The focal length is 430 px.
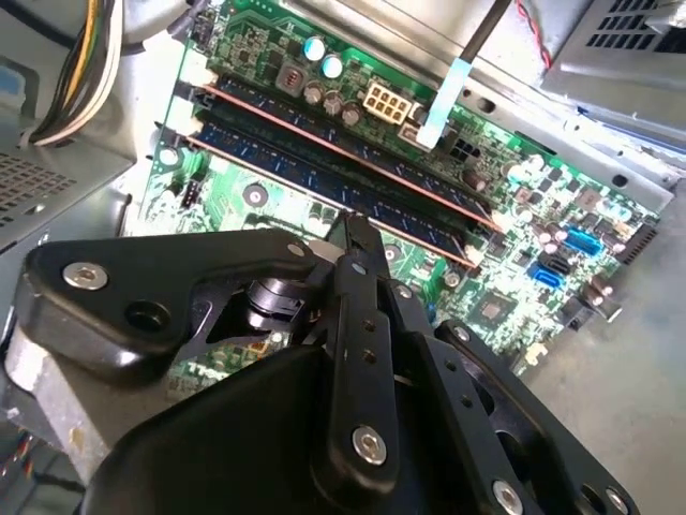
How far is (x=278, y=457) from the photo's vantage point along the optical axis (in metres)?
0.062

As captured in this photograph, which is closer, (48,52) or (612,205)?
(48,52)

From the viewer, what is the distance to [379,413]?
69 mm

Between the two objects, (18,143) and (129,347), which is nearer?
(129,347)

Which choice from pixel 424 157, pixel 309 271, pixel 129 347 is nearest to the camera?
pixel 129 347

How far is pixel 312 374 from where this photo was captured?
0.081 metres

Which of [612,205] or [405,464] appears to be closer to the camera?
[405,464]

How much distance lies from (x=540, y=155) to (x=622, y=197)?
52mm

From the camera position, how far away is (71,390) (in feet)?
0.201

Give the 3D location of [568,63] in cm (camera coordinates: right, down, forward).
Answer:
(9.8, -8.3, 18.1)

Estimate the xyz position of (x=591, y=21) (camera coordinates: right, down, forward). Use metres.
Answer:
(0.105, -0.099, 0.177)

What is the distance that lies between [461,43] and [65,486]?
0.287 m

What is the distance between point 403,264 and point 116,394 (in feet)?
0.587

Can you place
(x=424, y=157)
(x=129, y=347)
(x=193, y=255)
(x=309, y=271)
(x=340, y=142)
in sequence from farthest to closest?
(x=424, y=157)
(x=340, y=142)
(x=309, y=271)
(x=193, y=255)
(x=129, y=347)

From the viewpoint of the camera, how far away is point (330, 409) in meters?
0.066

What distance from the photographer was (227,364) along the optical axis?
0.855 feet

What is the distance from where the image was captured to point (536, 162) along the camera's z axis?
0.660 ft

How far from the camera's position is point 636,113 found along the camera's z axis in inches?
5.44

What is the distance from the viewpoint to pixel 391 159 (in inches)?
7.49

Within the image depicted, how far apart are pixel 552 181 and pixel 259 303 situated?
0.169m

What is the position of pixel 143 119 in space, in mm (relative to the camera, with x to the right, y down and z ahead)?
(-94, -65, 198)

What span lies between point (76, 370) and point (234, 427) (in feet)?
0.085

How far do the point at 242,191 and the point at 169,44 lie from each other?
0.069m
